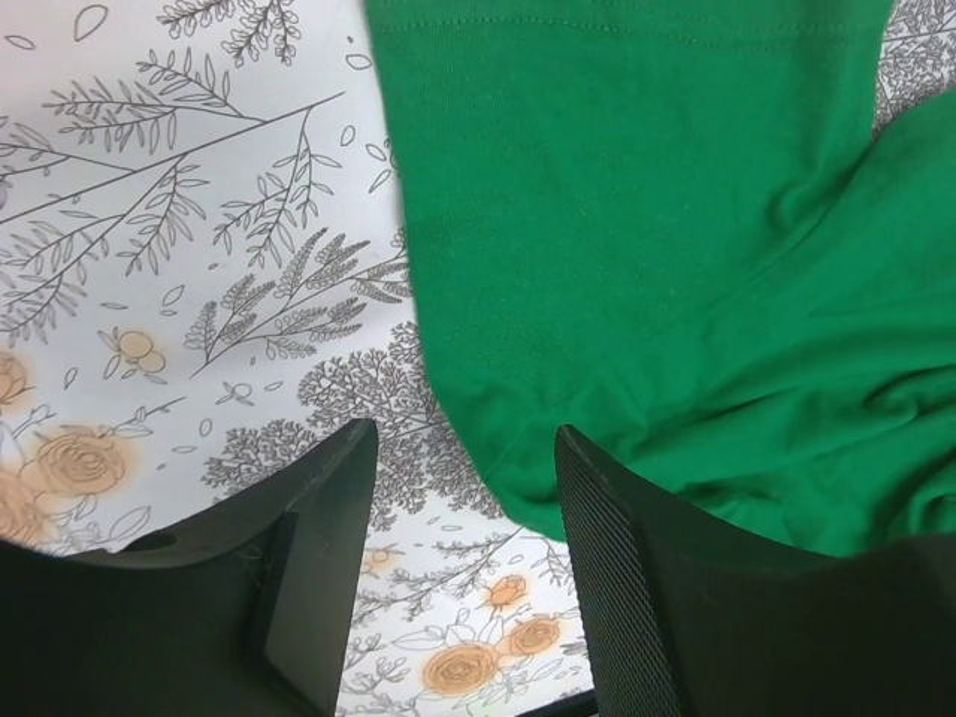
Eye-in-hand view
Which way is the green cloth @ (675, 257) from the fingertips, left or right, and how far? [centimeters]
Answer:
Right 7.8cm
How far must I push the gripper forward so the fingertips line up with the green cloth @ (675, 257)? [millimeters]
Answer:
86mm
